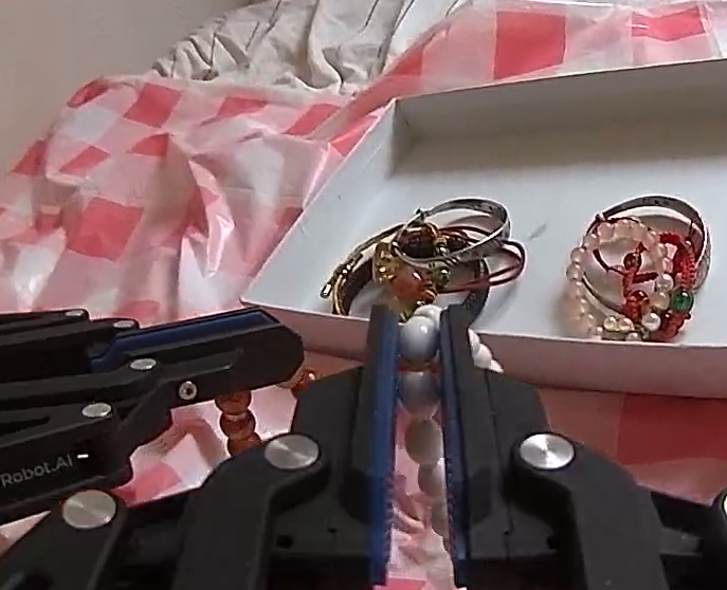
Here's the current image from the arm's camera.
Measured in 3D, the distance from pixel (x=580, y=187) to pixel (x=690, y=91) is 3.2 in.
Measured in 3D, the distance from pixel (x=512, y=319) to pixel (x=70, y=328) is 7.2 in.
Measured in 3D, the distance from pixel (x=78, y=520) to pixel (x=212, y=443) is 8.2 in.
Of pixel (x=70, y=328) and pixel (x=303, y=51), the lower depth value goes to pixel (x=70, y=328).
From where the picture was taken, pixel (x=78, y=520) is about 2.8 in away.
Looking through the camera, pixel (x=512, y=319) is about 11.2 in away.
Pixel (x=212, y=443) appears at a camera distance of 10.7 in.
